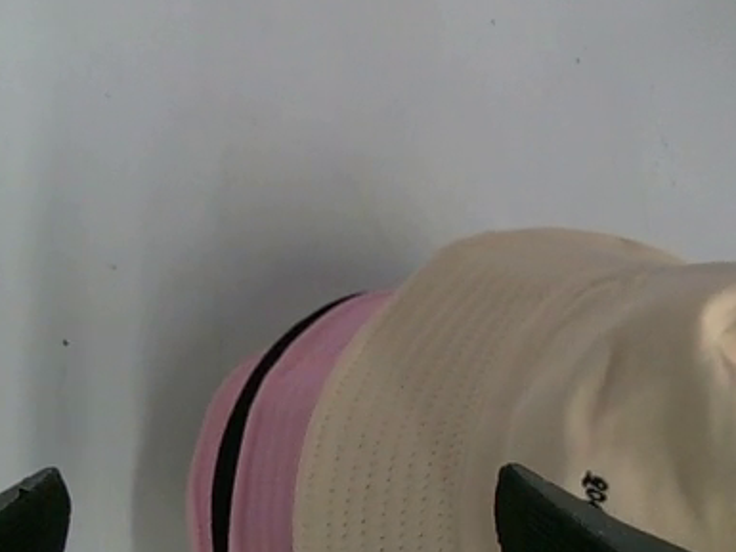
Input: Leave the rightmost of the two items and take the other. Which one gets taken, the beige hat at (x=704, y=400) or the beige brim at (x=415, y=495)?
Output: the beige brim
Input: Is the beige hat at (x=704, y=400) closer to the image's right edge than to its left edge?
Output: yes
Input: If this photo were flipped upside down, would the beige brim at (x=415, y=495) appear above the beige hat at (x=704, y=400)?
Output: yes
